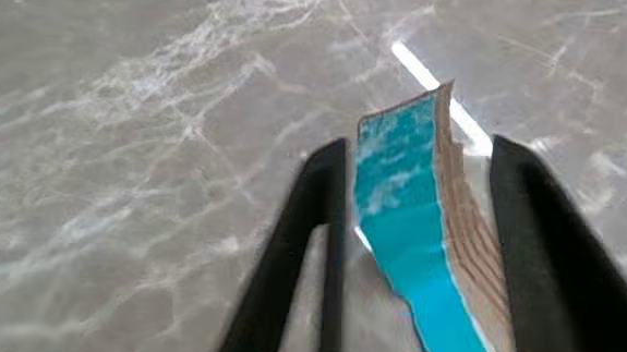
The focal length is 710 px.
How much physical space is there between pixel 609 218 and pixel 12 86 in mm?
220

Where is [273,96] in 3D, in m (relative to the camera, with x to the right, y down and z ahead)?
(-0.015, -0.030, 0.266)

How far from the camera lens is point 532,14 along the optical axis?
11.61 inches

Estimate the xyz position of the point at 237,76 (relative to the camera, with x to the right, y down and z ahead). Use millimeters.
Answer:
(-28, -37, 270)

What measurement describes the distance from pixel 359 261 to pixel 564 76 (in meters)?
0.12

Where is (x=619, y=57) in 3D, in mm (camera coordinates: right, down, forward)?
(127, -49, 286)

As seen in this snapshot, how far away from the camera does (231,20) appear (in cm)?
28.4

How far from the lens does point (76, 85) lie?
26.4cm

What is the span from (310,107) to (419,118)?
0.232 feet

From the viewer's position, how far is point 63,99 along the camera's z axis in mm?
261

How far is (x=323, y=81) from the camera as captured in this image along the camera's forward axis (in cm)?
27.1

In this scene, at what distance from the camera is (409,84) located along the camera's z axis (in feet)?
0.90

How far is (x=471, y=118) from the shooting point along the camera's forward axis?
0.870 ft

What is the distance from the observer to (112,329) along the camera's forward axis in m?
0.22

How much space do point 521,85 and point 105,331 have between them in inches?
6.97

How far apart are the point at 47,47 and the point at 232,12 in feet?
0.23

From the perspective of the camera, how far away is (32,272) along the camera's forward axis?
0.23 m

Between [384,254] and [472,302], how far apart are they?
0.03 metres
